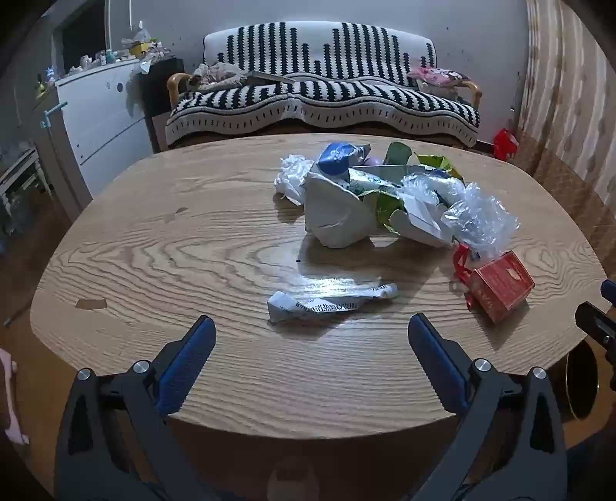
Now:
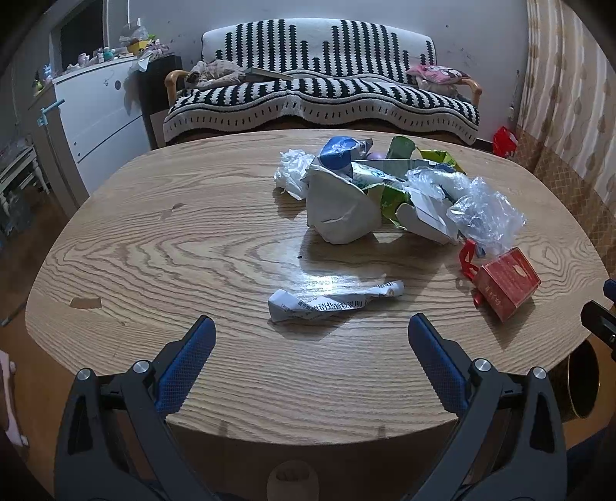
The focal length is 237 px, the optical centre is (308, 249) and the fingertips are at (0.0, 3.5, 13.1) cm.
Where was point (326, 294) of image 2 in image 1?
[322, 296]
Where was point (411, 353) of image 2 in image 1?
[404, 353]
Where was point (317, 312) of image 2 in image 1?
[313, 313]
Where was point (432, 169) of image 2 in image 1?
[427, 175]
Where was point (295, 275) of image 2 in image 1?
[293, 278]
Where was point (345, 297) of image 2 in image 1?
[341, 299]
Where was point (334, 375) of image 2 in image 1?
[328, 372]
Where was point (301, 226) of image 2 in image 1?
[299, 230]
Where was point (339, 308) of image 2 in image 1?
[335, 309]
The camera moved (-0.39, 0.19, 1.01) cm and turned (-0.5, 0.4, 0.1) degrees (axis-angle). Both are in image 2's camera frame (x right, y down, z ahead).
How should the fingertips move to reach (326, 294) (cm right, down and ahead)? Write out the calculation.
Same point in image 1: (322, 296)
Lens distortion: small
Without the rotation = (322, 296) rotated by (0.5, -0.4, -0.1) degrees = (320, 294)
Shift in x = 320 - 326 = -6 px, too small to triangulate
Estimated depth: about 17.9 cm
Right of the camera = (x - centre x) * depth / focal length = (326 - 308) * 17.9 / 237 = 1.4 cm
Down from the camera = (y - centre y) * depth / focal length = (294 - 249) * 17.9 / 237 = 3.4 cm
From the fingertips = (right, down, depth) - fingertips = (1.4, 3.4, 17.9) - (0.0, 3.5, 13.1) = (1.4, -0.1, 4.8) cm
Between the fingers? no
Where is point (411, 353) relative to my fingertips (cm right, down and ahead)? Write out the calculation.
Same point in image 1: (404, 353)
Lens distortion: too large to triangulate
Estimated depth: about 15.8 cm
Right of the camera: about 7.9 cm
Down from the camera: about 8.0 cm
From the fingertips = (right, down, depth) - fingertips = (7.9, 8.0, 15.8) - (0.0, 3.5, 13.1) = (7.9, 4.5, 2.7) cm
Between the fingers? no
